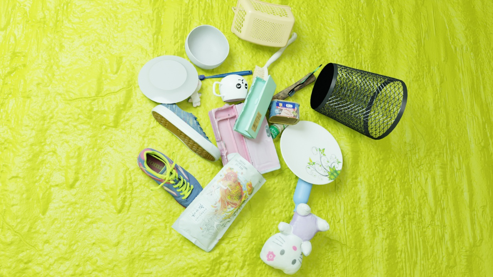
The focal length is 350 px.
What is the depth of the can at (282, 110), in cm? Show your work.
Edges: (269, 112), (299, 112)
Physical size parallel to the image plane ≈ 9.5 cm
Size in the image = 299 - 269 = 30 px
Depth = focal length × physical size / size in the image = 350 × 9.5 / 30 = 110.8 cm
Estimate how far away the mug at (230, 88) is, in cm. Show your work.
Edges: (212, 88), (248, 88)
Physical size parallel to the image plane ≈ 10.8 cm
Size in the image = 248 - 212 = 36 px
Depth = focal length × physical size / size in the image = 350 × 10.8 / 36 = 105.0 cm
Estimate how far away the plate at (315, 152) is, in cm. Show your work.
Edges: (312, 121), (312, 184)
Physical size parallel to the image plane ≈ 20.5 cm
Size in the image = 184 - 121 = 63 px
Depth = focal length × physical size / size in the image = 350 × 20.5 / 63 = 113.9 cm
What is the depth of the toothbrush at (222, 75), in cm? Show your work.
Edges: (198, 77), (252, 72)
Physical size parallel to the image plane ≈ 17.3 cm
Size in the image = √((252 - 198)² + (77 - 72)²) = 54 px
Depth = focal length × physical size / size in the image = 350 × 17.3 / 54 = 112.1 cm
